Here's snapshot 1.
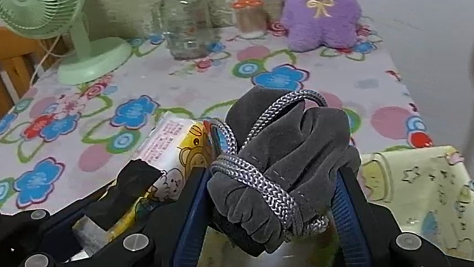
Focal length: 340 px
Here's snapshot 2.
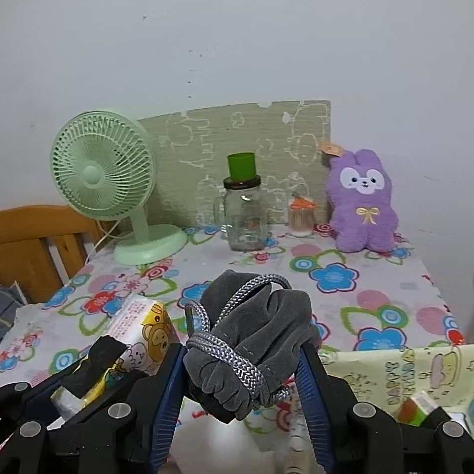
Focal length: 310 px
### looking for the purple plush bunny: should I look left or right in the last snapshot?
Right.

